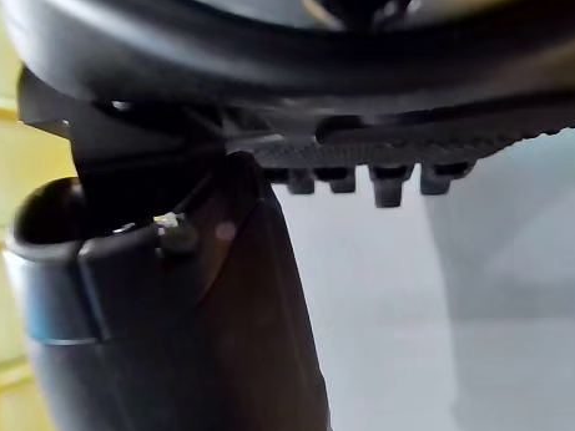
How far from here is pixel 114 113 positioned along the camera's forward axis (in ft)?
0.201

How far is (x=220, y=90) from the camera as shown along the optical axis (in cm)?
5.6

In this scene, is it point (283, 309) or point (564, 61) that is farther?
point (283, 309)

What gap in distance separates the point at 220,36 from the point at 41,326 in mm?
49

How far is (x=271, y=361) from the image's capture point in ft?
0.213

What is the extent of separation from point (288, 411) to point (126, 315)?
34 millimetres

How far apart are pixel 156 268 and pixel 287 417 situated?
0.036m

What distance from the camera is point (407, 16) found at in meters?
0.060

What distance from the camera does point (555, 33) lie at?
42 millimetres

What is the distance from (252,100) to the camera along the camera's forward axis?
56 mm

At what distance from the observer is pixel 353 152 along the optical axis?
0.240ft

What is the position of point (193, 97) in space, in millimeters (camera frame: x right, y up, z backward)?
(-14, 17, -58)

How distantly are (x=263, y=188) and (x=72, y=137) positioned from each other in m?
0.030

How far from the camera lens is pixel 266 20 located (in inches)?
2.67

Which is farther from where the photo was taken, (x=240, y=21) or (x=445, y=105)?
(x=240, y=21)

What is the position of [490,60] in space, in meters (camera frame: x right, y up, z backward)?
(0.025, 0.019, -0.045)

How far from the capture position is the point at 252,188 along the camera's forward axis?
0.066 meters

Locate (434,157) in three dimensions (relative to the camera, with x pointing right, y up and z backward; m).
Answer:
(0.029, 0.012, -0.073)

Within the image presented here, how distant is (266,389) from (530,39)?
0.063m
